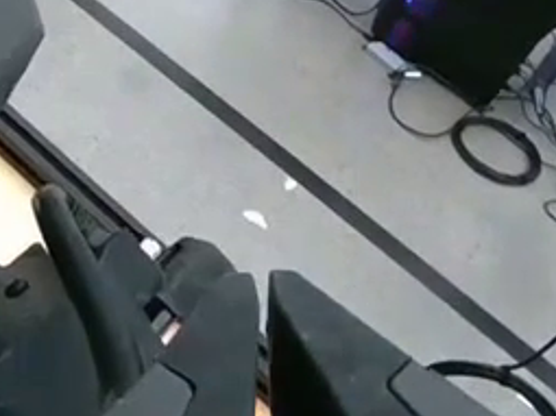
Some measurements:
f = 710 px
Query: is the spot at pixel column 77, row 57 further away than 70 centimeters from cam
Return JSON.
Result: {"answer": true}
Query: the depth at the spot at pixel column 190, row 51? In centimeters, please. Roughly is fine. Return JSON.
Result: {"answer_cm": 198}
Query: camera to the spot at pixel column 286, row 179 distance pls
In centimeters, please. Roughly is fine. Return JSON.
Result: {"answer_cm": 179}
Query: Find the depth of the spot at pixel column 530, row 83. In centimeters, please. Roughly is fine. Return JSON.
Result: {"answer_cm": 245}
